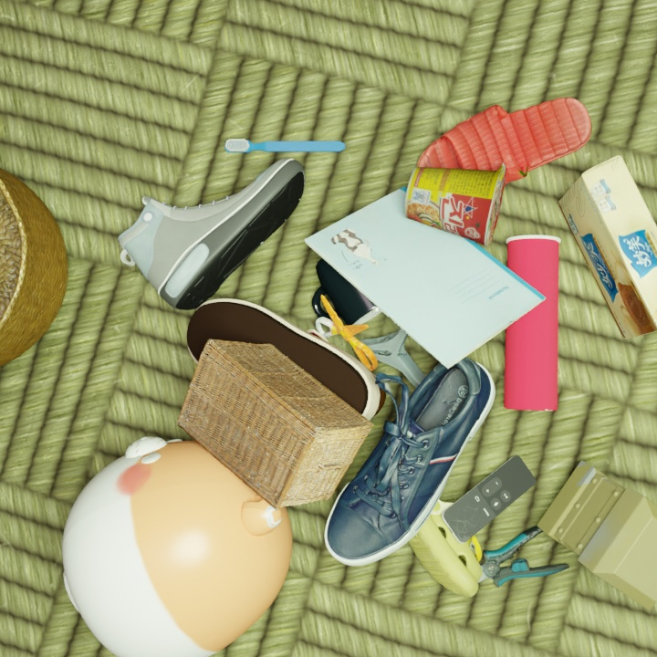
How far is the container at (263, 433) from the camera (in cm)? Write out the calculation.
Edges: (198, 360), (344, 474)
Physical size across the line of sight: about 21.4 cm
Apparent size = sqrt((344 - 198)^2 + (474 - 360)^2) = 185 px
Focal length: about 840 px
Depth = focal length * physical size / apparent size = 840 * 21.4 / 185 = 97.2 cm
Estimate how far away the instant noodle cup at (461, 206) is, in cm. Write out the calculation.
Edges: (405, 204), (500, 204)
Physical size across the line of sight: about 12.0 cm
Apparent size = 500 - 405 = 95 px
Depth = focal length * physical size / apparent size = 840 * 12.0 / 95 = 106.1 cm
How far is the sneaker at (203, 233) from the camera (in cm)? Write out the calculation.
Edges: (293, 158), (159, 296)
Physical size across the line of sight: about 25.8 cm
Apparent size = sqrt((293 - 159)^2 + (296 - 158)^2) = 192 px
Depth = focal length * physical size / apparent size = 840 * 25.8 / 192 = 112.9 cm
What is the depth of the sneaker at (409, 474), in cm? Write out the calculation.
Edges: (467, 357), (347, 565)
Physical size across the line of sight: about 28.3 cm
Apparent size = sqrt((467 - 347)^2 + (565 - 357)^2) = 240 px
Depth = focal length * physical size / apparent size = 840 * 28.3 / 240 = 99.0 cm
